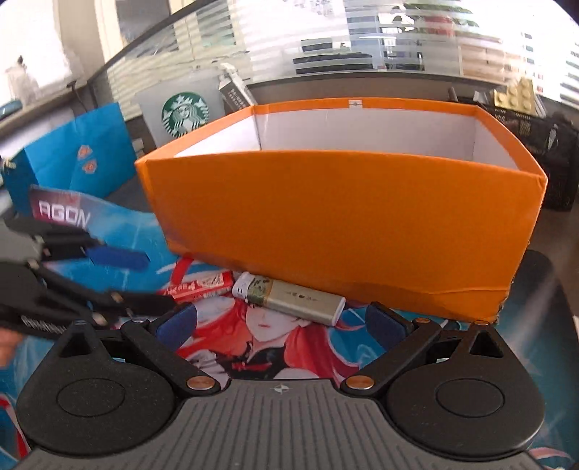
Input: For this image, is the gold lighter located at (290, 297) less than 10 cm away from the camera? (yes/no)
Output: No
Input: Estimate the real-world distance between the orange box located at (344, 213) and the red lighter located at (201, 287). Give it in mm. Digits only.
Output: 126
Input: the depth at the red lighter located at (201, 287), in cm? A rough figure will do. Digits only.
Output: 20
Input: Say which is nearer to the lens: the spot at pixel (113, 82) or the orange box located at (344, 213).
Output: orange box located at (344, 213)
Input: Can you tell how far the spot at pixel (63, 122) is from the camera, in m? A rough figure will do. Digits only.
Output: 0.84
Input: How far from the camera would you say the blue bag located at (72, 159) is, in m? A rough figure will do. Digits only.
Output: 0.41
